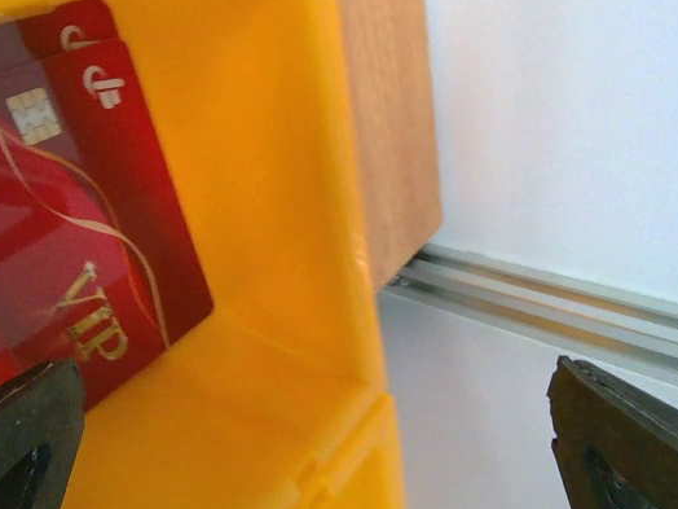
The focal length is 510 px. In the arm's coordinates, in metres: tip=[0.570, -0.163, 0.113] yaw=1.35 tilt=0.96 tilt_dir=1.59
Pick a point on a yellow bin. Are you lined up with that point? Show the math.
Yellow bin: at (276, 289)
Spot straight below the gripper: (115, 301)
Gap right in the picture ≈ 0.023 m
Gap up in the picture ≈ 0.005 m
Picture right, in the arm's axes = (cos(yaw), sin(yaw)) = (cos(1.35), sin(1.35)) = (0.219, 0.976)
Picture up, in the arm's axes = (-sin(yaw), cos(yaw)) = (-0.976, 0.219)
Move = gap right × picture right + gap up × picture up = 0.023 × (0.219, 0.976) + 0.005 × (-0.976, 0.219) = (0.000, 0.024) m
New position = tip + move = (0.570, -0.163) + (0.000, 0.024) = (0.570, -0.139) m
Length of the move = √(0.000² + 0.024²) = 0.024 m
Lined up (within 0.02 m)? 0.024 ≥ 0.02, so no
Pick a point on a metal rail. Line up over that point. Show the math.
Metal rail: at (547, 303)
Spot straight below the gripper: (115, 301)
Gap right in the picture ≈ 0.225 m
Gap up in the picture ≈ -0.067 m
Picture right, in the arm's axes = (cos(yaw), sin(yaw)) = (cos(1.35), sin(1.35)) = (0.219, 0.976)
Picture up, in the arm's axes = (-sin(yaw), cos(yaw)) = (-0.976, 0.219)
Move = gap right × picture right + gap up × picture up = 0.225 × (0.219, 0.976) + (-0.067) × (-0.976, 0.219) = (0.115, 0.205) m
New position = tip + move = (0.570, -0.163) + (0.115, 0.205) = (0.685, 0.042) m
Length of the move = √(0.115² + 0.205²) = 0.235 m
Lined up already (within 0.02 m)? 0.235 ≥ 0.02, so no
